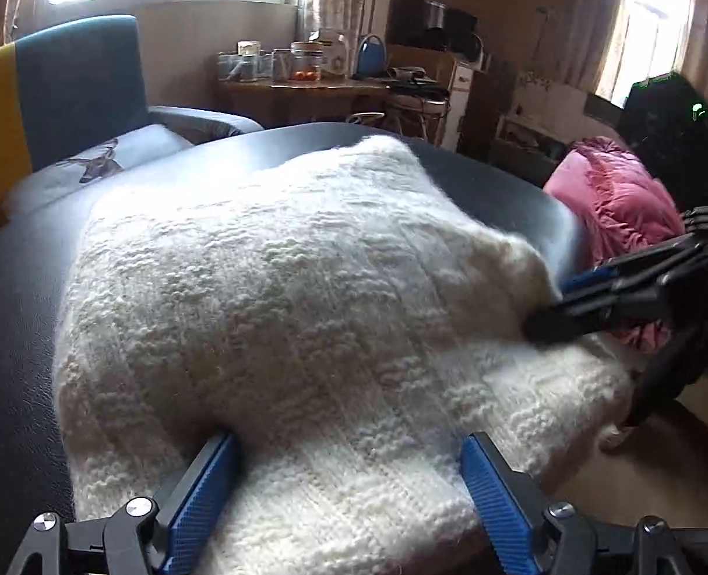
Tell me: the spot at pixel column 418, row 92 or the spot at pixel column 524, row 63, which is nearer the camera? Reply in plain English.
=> The spot at pixel column 418, row 92 is closer to the camera.
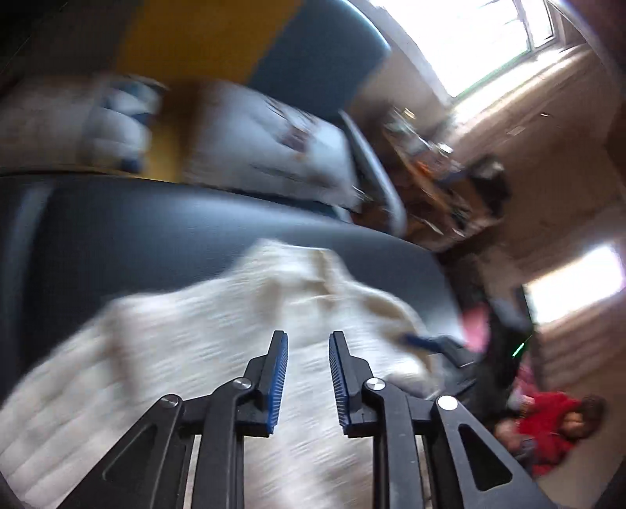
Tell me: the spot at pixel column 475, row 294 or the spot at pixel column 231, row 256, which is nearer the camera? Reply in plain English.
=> The spot at pixel column 231, row 256 is closer to the camera.
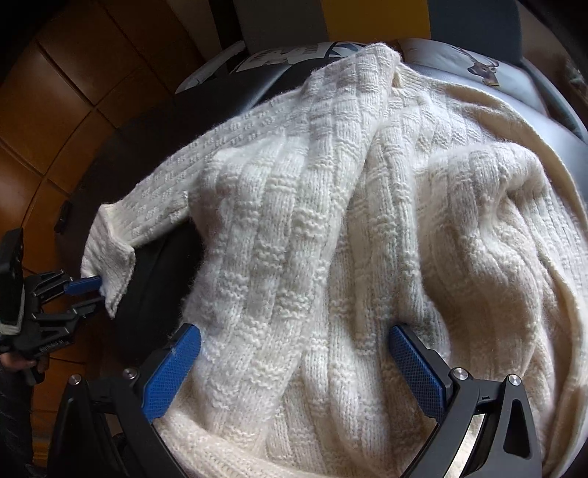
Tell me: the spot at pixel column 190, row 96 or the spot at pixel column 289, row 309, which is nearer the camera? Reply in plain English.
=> The spot at pixel column 289, row 309 is closer to the camera.
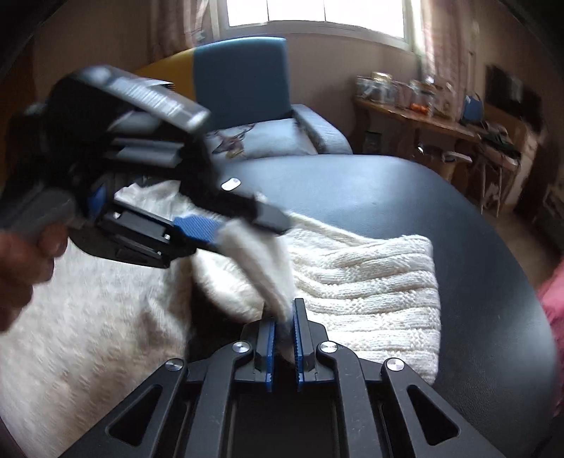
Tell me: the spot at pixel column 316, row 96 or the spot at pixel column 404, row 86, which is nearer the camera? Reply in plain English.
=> The spot at pixel column 404, row 86 is closer to the camera.
